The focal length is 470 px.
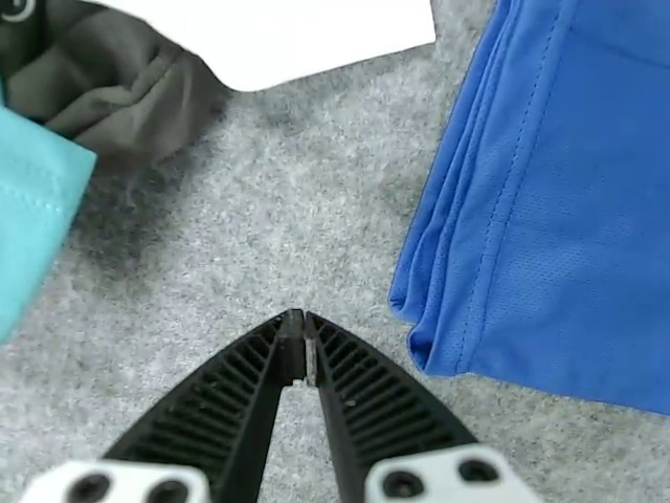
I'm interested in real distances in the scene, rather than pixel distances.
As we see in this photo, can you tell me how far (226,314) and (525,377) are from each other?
0.12 metres

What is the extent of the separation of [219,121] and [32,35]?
57mm

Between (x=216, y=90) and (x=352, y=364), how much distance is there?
9.1 centimetres

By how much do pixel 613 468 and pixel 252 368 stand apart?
0.19 m

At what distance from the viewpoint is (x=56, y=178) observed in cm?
11.7

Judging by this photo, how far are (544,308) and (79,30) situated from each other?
17.2cm

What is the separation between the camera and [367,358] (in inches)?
4.24

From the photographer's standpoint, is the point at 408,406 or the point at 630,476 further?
the point at 630,476

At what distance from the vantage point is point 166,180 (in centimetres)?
16.4

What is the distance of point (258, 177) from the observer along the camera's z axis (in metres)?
0.16

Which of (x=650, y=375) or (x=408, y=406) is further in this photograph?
(x=650, y=375)

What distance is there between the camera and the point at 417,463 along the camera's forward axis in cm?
7.5

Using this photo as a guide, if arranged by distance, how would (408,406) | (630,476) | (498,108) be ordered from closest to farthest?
(408,406) → (498,108) → (630,476)

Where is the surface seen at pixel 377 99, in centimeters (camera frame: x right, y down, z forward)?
(1.8, -4.8, 15.7)

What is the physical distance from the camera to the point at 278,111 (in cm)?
15.8

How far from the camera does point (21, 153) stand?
0.367 feet

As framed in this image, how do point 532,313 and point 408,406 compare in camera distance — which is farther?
point 532,313

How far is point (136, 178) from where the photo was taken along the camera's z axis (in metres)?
0.16

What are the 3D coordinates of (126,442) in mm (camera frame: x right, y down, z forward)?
(-34, 34, 83)

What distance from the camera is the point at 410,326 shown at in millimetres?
182

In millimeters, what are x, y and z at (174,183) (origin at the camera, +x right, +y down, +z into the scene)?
(-51, -21, 165)

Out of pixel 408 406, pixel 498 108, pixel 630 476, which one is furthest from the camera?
pixel 630 476

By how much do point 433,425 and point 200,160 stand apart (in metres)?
0.12
